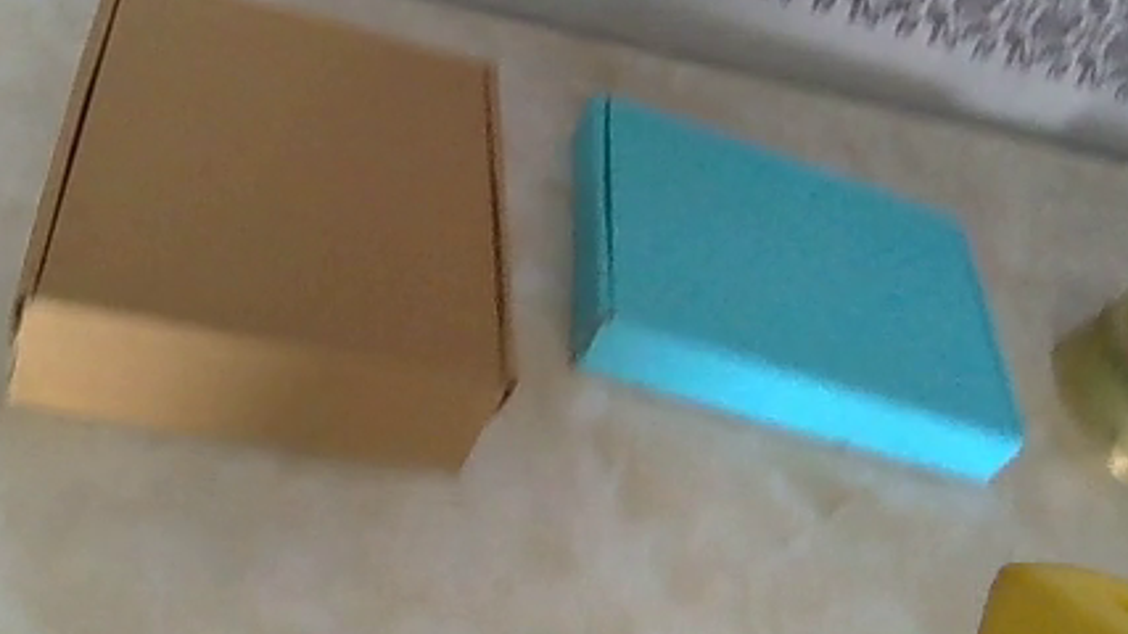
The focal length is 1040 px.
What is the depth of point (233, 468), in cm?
33.3
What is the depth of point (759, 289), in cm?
43.0
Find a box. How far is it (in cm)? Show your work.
Position in the image: (268, 257)
Edge pixels: (48, 179), (504, 293)
Size in pixels = √((504 − 48)² + (293 − 179)²) = 470 px
Physical size ≈ 14.9 cm
Depth = focal length × physical size / size in pixels = 1040 × 14.9 / 470 = 33.0 cm
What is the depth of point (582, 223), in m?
0.445
